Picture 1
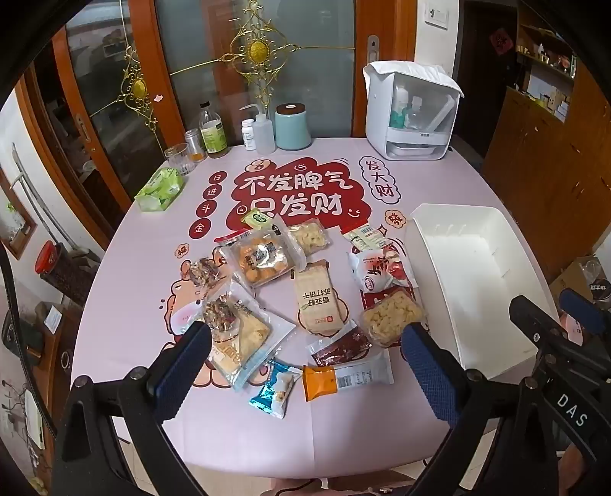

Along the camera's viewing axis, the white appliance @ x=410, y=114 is 52.2 cm out.
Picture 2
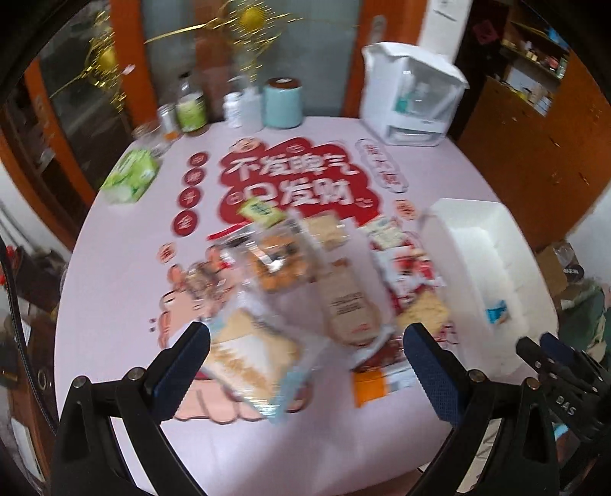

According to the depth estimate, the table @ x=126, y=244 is 36.1 cm from the camera.
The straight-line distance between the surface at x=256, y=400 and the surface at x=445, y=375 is 24.5 cm.
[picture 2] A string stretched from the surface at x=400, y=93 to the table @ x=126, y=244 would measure 73.4 cm.
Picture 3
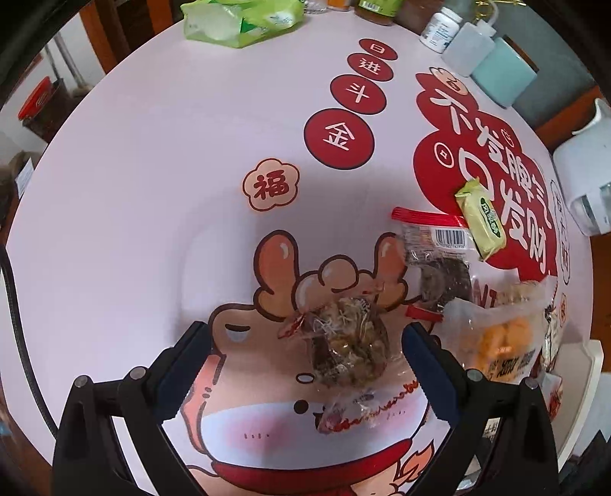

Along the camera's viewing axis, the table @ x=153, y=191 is 13.2 cm out.
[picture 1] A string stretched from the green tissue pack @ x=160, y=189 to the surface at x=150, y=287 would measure 30.3 cm.
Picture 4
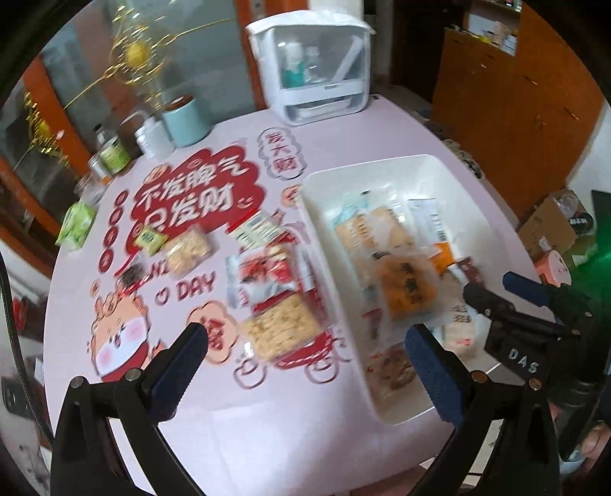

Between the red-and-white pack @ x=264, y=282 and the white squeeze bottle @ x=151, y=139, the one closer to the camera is the red-and-white pack.
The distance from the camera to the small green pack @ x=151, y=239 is 37.6 cm.
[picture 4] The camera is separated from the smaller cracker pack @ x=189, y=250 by 34.2 cm.
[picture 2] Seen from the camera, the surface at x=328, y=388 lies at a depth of 27.8 cm.
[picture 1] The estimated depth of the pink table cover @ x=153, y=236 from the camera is 49.8 cm.
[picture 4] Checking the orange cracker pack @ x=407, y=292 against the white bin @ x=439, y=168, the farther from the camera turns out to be the white bin.
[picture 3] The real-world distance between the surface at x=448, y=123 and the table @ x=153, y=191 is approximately 29.0 cm.
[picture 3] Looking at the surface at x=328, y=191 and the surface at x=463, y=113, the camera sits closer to the surface at x=328, y=191.
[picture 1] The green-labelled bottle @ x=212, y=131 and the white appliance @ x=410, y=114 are 59.1 cm apart.
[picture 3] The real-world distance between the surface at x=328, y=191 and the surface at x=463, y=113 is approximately 24.2 cm.
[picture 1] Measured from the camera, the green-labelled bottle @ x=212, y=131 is 61.2 cm away.
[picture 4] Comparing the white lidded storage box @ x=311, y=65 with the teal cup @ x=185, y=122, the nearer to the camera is the white lidded storage box.
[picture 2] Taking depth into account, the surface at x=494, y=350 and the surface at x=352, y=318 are 21.7 cm apart.
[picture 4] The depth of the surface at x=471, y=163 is 137.3 cm.
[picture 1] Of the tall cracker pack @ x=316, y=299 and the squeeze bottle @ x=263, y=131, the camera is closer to the tall cracker pack.
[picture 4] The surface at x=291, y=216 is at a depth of 38.9 cm.
